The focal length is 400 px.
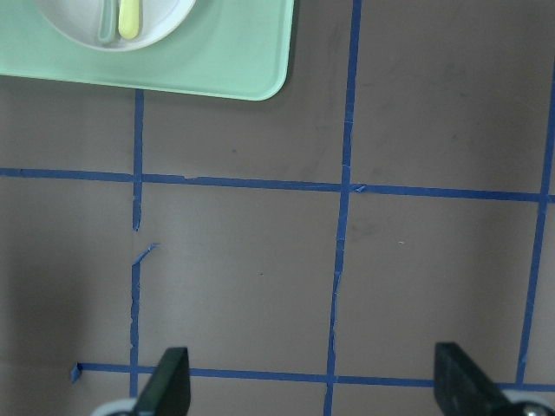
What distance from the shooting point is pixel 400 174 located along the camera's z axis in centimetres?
47.1

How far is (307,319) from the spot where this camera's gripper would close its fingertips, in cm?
33.9

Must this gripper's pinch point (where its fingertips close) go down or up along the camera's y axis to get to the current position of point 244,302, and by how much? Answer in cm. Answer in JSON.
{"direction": "down", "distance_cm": 5.5}

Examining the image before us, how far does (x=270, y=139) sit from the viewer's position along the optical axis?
46.6 cm

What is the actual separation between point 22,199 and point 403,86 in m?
0.463

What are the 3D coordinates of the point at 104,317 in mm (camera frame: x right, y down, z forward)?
(-212, 131, 489)

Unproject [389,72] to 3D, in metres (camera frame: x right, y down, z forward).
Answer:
(0.126, -0.156, 0.458)

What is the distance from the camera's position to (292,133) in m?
0.466

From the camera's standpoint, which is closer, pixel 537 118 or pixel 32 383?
pixel 537 118

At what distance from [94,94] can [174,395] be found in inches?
16.66

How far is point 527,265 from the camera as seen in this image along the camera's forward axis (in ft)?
1.586

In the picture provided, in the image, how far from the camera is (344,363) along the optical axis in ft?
1.628

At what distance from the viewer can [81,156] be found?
46.7cm

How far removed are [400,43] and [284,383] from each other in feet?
1.398

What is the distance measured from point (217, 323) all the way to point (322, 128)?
265mm

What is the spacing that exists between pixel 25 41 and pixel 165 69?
16.1 centimetres

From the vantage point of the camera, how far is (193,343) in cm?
49.3

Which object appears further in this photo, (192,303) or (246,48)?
(192,303)

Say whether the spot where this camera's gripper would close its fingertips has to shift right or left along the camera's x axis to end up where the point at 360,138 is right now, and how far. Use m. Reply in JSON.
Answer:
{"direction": "right", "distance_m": 0.082}

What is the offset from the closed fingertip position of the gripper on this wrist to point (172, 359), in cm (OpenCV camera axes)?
(-4.8, -0.8, -2.7)

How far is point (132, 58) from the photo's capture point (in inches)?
17.88

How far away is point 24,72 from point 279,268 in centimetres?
36.7

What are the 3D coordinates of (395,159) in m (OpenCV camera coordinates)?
(0.136, -0.058, 0.469)

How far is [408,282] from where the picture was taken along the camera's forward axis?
485 mm
